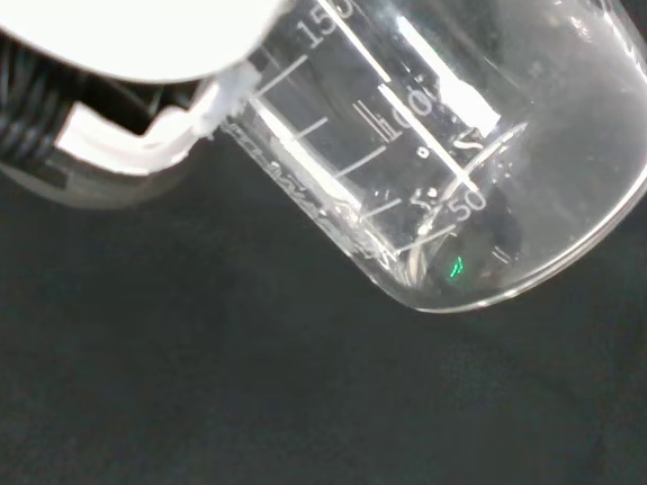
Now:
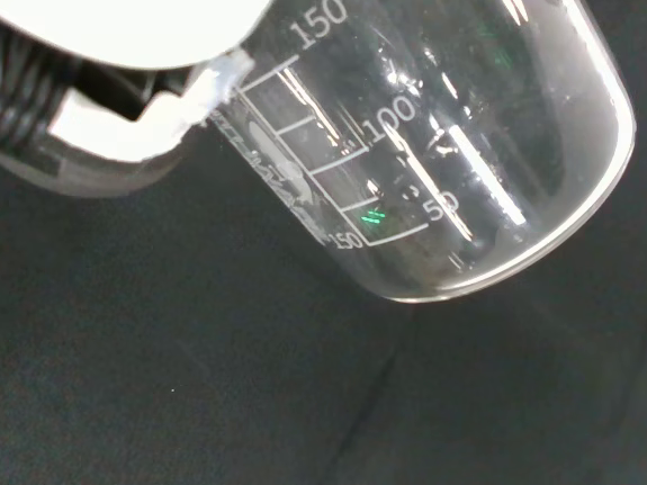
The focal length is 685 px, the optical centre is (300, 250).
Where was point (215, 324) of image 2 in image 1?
[372, 410]
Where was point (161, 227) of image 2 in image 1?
[298, 308]
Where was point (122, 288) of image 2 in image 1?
[266, 376]
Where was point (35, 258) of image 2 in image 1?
[176, 351]
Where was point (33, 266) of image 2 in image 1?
[175, 359]
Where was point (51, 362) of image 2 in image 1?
[202, 461]
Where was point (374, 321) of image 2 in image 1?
[567, 396]
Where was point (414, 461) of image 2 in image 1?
out of view
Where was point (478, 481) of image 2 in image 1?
out of view
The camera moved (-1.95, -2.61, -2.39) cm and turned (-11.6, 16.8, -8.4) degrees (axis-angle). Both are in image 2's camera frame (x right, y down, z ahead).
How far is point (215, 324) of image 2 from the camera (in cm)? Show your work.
Same point in image 1: (372, 410)
Lens distortion: small
Without the rotation = (372, 410) rotated by (11.6, -16.8, 8.4) degrees = (156, 263)
Disparity in y = 263 - 324 = -61 px
Pixels from centre = 263 - 250 = 13 px
Depth = (focal length * move down - pixels from centre * move ahead) / disparity = (685 * (-2.61) - 13 * (-2.39)) / (-61) = (-1787.85 - (-31.07)) / (-61) = -1756.78 / (-61) = 28.8 cm
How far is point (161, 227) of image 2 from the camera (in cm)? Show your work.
Same point in image 1: (298, 308)
Lens distortion: small
Without the rotation = (298, 308) rotated by (11.6, -16.8, 8.4) degrees = (92, 151)
Disparity in y = 151 - 227 = -76 px
Pixels from centre = 151 - 250 = -99 px
Depth = (focal length * move down - pixels from centre * move ahead) / disparity = (685 * (-2.61) - (-99) * (-2.39)) / (-76) = (-1787.85 - 236.61) / (-76) = -2024.46 / (-76) = 26.6 cm
